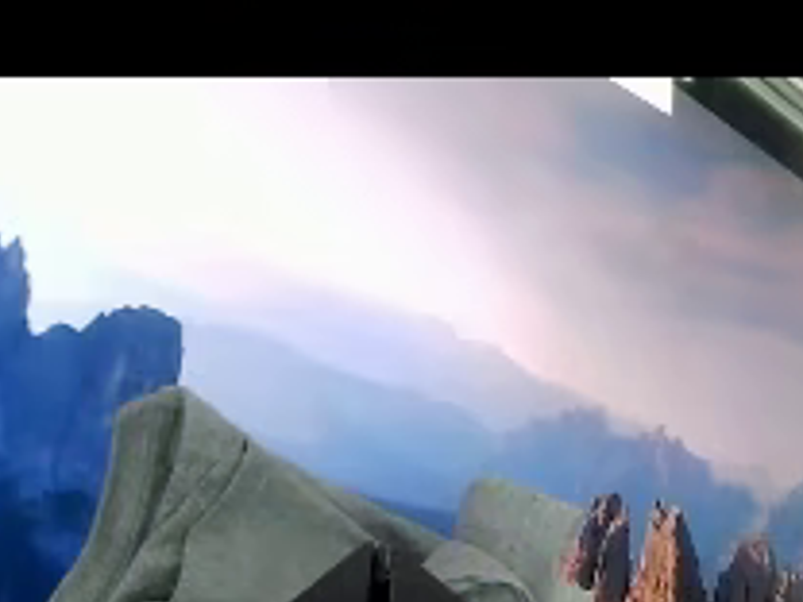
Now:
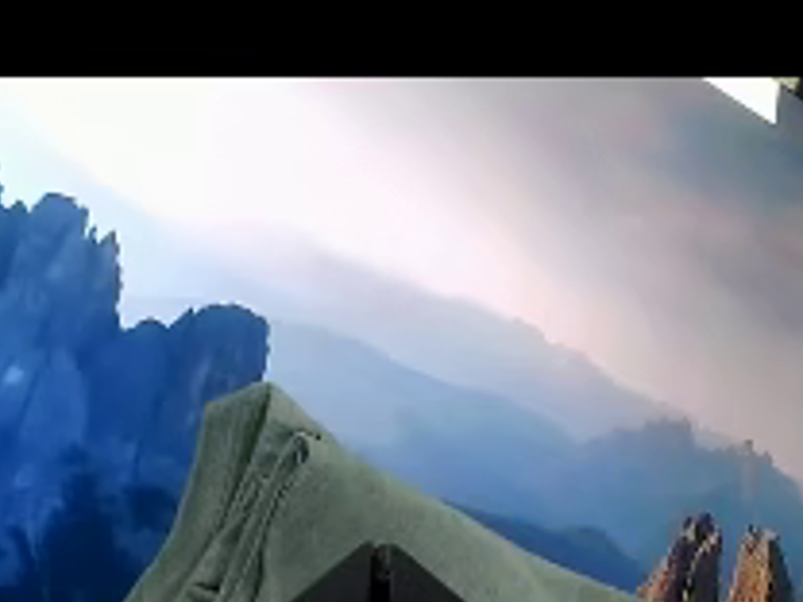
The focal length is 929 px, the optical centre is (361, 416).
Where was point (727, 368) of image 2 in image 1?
[639, 356]
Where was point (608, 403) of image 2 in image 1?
[522, 394]
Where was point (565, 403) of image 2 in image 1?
[479, 395]
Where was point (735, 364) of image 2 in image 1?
[647, 352]
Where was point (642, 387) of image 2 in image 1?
[556, 378]
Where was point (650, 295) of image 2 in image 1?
[560, 286]
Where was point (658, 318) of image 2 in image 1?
[569, 309]
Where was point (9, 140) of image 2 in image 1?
out of view
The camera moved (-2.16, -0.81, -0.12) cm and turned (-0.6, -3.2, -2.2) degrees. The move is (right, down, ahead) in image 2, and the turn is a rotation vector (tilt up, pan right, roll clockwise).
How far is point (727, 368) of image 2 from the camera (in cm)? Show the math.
Match in image 1: (639, 356)
Lens distortion: small
With the camera's turn undone = (639, 356) rotated by (0.6, 3.2, 2.2) degrees = (699, 357)
Disparity in x = 699 - 727 = -28 px
Pixels from centre = 699 - 361 = 338 px
Depth = (focal length * move right - pixels from centre * move ahead) / disparity = (929 * (-2.16) - 338 * (-0.12)) / (-28) = (-2006.64 - (-40.56)) / (-28) = -1966.08 / (-28) = 70.2 cm
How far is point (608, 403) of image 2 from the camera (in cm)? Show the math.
Match in image 1: (522, 394)
Lens distortion: small
With the camera's turn undone = (522, 394) rotated by (0.6, 3.2, 2.2) degrees = (577, 391)
Disparity in x = 577 - 608 = -31 px
Pixels from centre = 577 - 361 = 216 px
Depth = (focal length * move right - pixels from centre * move ahead) / disparity = (929 * (-2.16) - 216 * (-0.12)) / (-31) = (-2006.64 - (-25.92)) / (-31) = -1980.72 / (-31) = 63.9 cm
